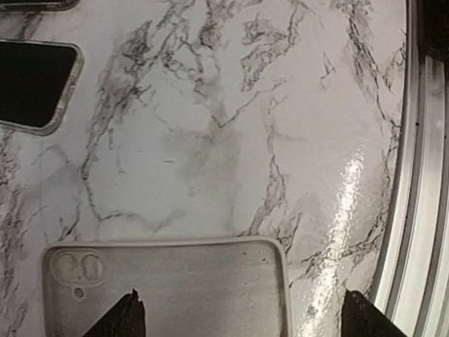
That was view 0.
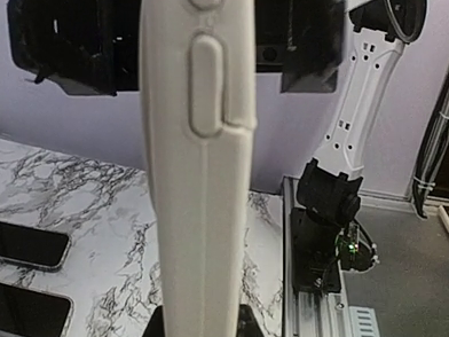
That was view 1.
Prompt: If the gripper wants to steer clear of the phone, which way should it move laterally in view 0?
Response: Right

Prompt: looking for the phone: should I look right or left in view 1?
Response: Left

